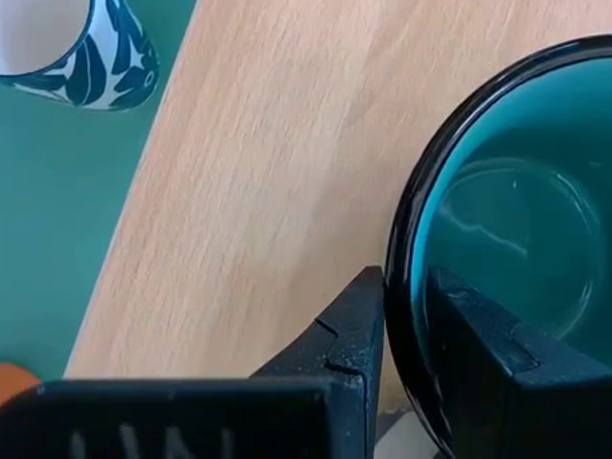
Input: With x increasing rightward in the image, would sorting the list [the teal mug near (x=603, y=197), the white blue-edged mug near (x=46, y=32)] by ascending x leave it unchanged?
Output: no
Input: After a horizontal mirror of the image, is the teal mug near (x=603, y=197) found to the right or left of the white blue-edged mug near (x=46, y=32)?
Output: left
